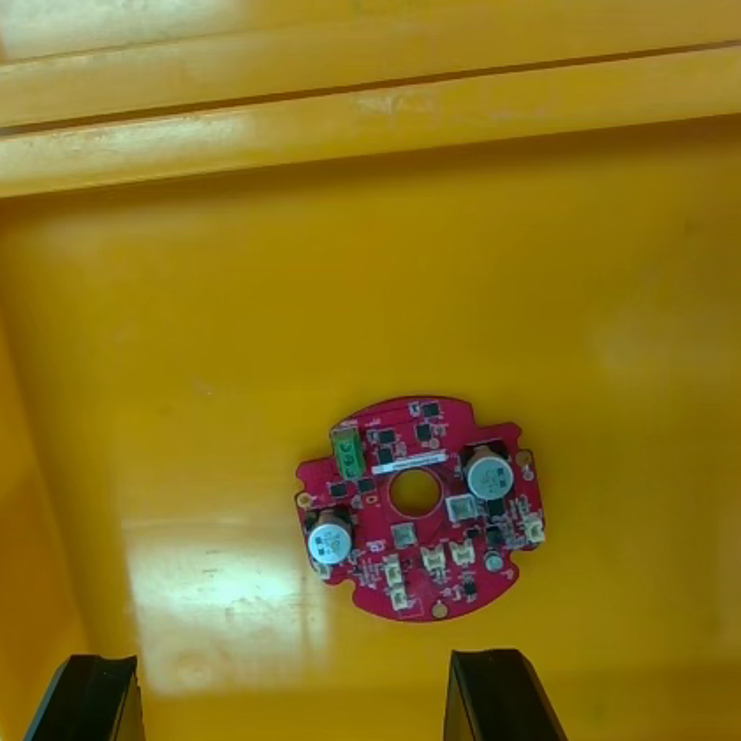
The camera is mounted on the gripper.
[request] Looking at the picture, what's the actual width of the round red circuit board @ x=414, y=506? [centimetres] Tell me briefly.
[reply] Around 8.9 cm, I'd say.
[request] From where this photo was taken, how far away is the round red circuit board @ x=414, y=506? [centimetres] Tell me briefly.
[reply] Estimated at 26.8 cm.
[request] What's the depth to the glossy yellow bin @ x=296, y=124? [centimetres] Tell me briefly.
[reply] I'd estimate 17.1 cm.
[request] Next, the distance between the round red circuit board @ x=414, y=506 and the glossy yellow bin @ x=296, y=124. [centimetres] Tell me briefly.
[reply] It's about 15.8 cm.
